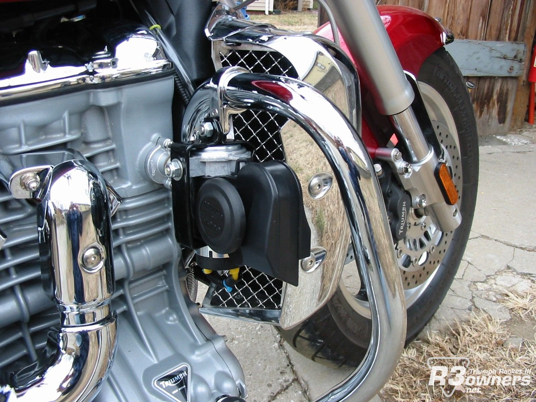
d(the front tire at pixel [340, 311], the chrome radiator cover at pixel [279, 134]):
37cm
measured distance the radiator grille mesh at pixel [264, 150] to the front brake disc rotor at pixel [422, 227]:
39cm
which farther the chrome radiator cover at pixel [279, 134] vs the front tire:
the front tire
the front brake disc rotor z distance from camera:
122cm
